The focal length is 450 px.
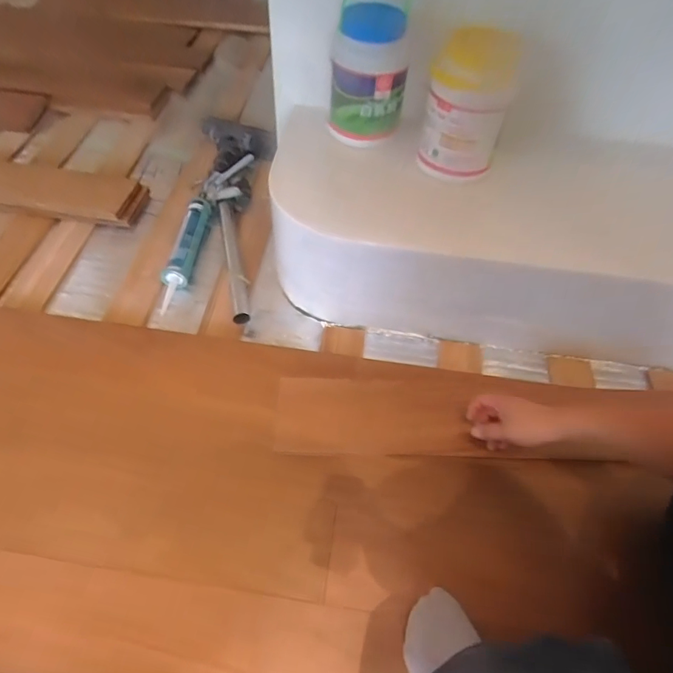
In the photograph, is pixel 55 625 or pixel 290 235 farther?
pixel 290 235

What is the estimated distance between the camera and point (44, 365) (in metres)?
0.804

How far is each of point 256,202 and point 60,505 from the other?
765 millimetres

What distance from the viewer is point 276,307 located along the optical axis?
95.9 centimetres

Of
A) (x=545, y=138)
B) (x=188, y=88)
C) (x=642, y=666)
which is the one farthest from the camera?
(x=188, y=88)

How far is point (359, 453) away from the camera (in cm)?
72.3

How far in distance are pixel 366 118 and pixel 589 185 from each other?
0.566m

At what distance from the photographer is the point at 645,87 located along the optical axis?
0.846 meters

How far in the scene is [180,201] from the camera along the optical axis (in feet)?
3.782

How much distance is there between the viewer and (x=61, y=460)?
0.703m

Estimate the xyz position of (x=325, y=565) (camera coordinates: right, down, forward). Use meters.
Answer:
(-0.016, 0.327, 0.639)

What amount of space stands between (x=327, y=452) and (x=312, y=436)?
36 mm

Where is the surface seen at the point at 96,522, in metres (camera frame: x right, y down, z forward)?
(-0.351, 0.271, 0.655)

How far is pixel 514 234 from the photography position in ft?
3.715

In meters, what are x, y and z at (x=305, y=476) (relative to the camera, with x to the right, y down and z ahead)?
(-0.049, 0.219, 0.701)

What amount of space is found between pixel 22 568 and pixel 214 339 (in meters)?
0.448

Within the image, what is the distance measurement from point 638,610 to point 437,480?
0.961 ft

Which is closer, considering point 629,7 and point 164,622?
point 164,622

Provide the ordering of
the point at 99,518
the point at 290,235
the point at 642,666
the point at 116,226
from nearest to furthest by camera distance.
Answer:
the point at 642,666 < the point at 99,518 < the point at 290,235 < the point at 116,226

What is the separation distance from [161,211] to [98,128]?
536mm

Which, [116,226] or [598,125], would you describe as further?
[116,226]

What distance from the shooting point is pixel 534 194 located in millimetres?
1029

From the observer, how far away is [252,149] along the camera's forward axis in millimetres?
1243
